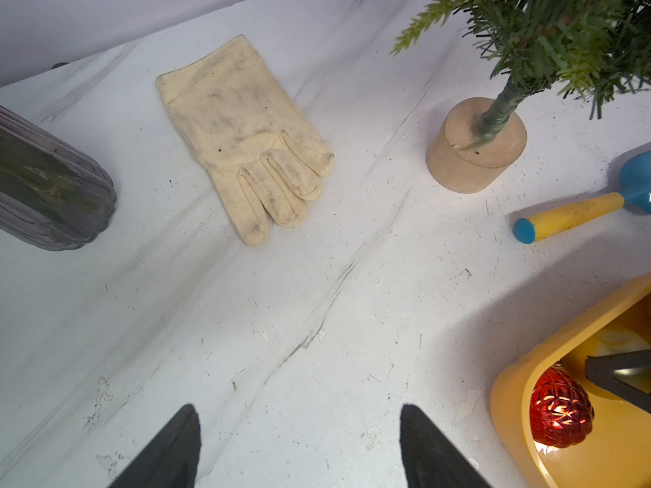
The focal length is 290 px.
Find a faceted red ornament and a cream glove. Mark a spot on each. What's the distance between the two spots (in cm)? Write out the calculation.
Faceted red ornament: at (559, 403), depth: about 22.5 cm
Cream glove: at (254, 141), depth: about 34.0 cm
Difference in the image plane: about 34.5 cm
Depth difference = 34.0 - 22.5 = 11.5 cm
Distance = sqrt(difference in the image plane^2 + depth difference^2) = sqrt(34.5^2 + 11.5^2) = 36.4 cm
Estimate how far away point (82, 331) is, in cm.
30.1
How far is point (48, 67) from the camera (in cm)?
42.2
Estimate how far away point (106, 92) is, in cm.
37.9
